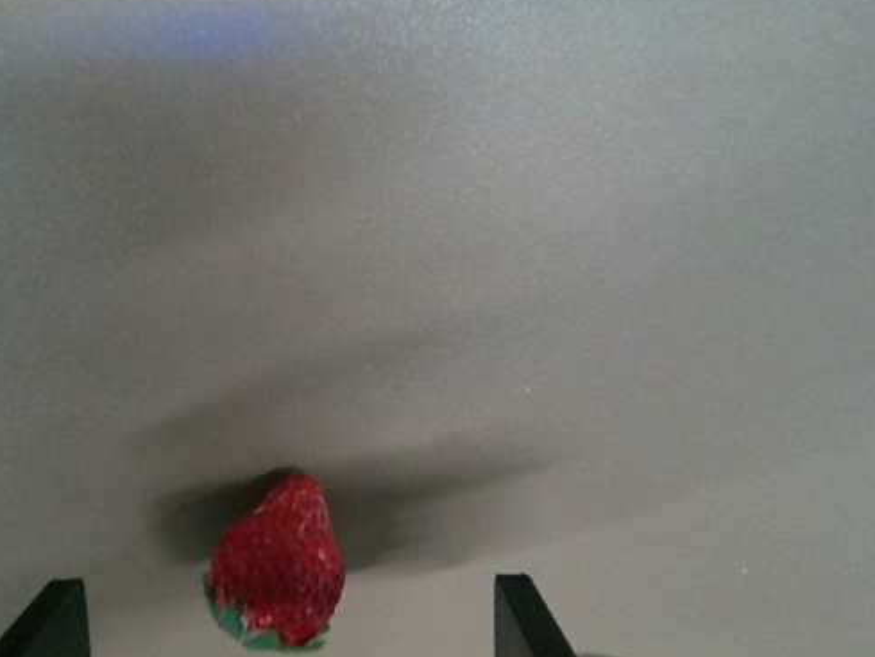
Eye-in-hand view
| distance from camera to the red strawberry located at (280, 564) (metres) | 0.146 |
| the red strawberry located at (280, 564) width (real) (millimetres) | 27 |
